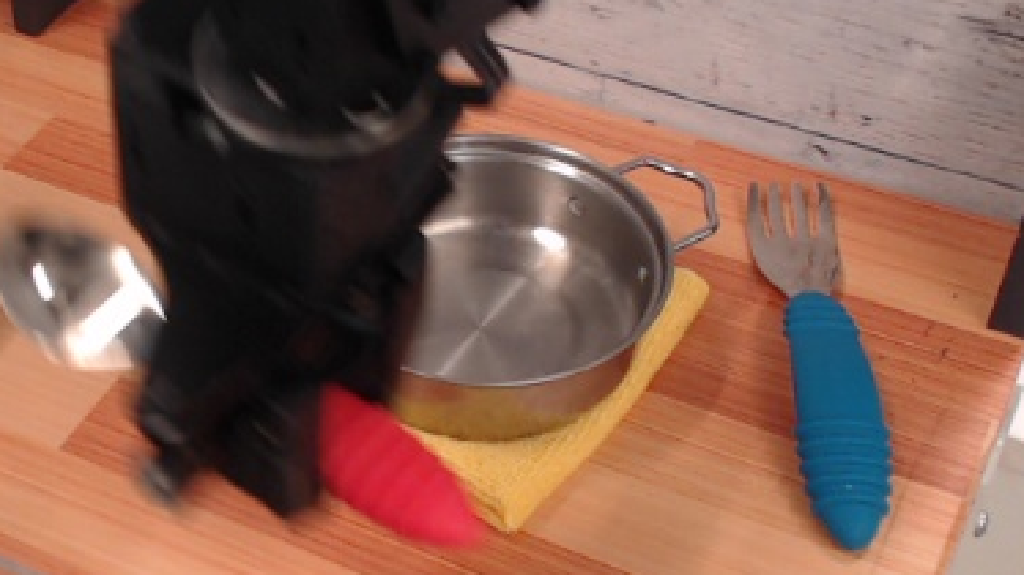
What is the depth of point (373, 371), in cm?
36.5
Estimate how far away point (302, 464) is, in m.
0.334
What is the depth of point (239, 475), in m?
0.356
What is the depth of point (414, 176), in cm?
33.1
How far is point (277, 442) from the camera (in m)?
0.319
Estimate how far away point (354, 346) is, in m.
0.363
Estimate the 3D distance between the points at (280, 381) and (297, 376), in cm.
0.3
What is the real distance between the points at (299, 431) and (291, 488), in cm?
2.0
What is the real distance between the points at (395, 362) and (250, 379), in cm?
5.6
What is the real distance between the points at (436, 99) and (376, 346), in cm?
5.4
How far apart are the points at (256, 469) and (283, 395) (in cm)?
4.2
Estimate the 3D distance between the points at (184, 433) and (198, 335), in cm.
1.8
